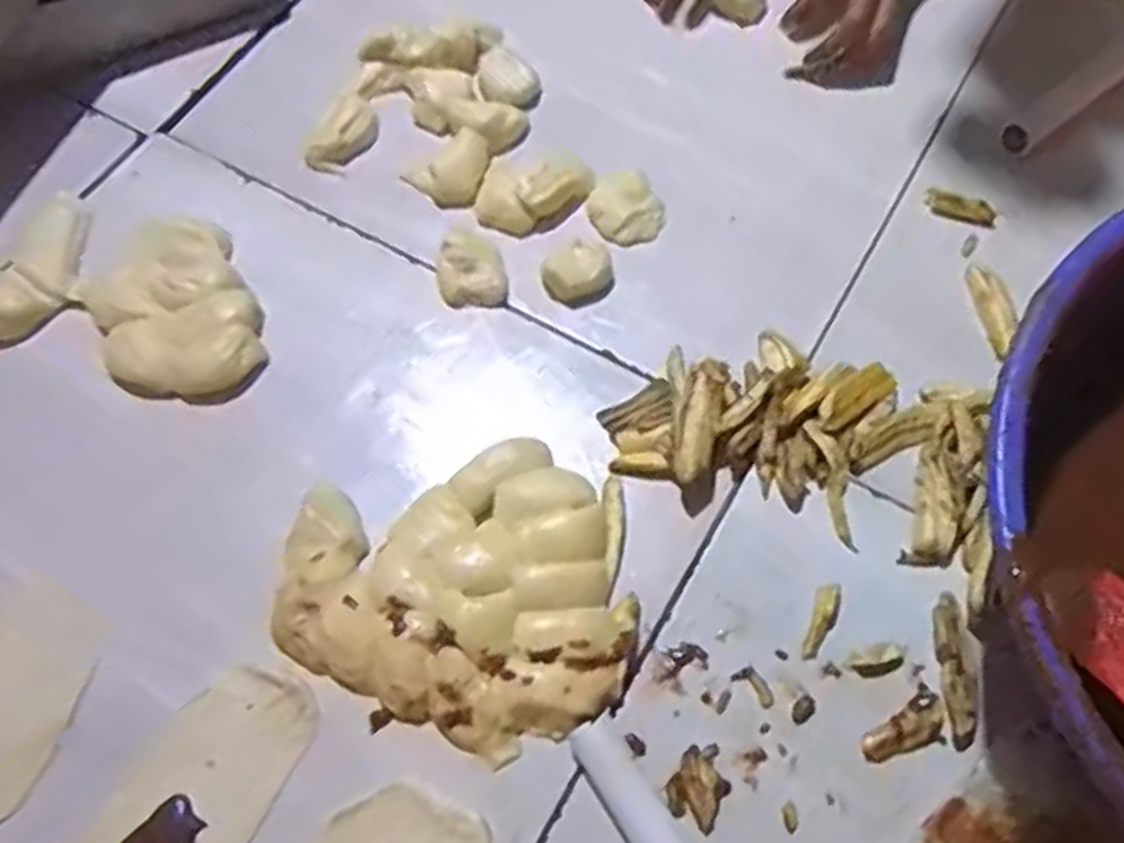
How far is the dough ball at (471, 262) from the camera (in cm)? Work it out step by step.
Edge pixels: (466, 226), (466, 307)
True size: about 5.4 cm
Size in the image = 307 - 226 = 81 px
Focal length: about 900 px
Distance from the camera = focal length * true size / size in the image = 900 * 5.4 / 81 = 60.0 cm
